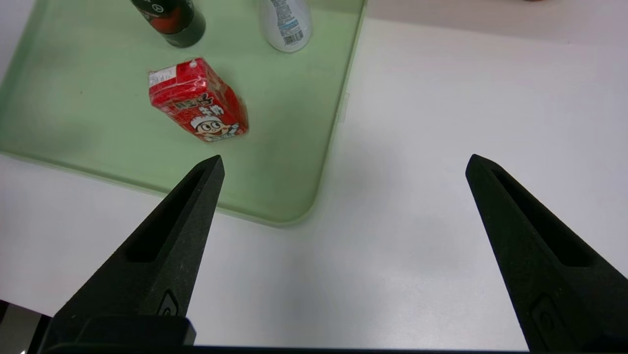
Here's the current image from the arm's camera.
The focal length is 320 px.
[request] Tell me the distance from the viewpoint to the point at (x=249, y=161).
[reply] about 0.313m
[request] Depth to the point at (x=254, y=122), please.
[reply] about 0.320m
[request] What distance separates the point at (x=551, y=99) from the camera?
[reply] about 0.288m
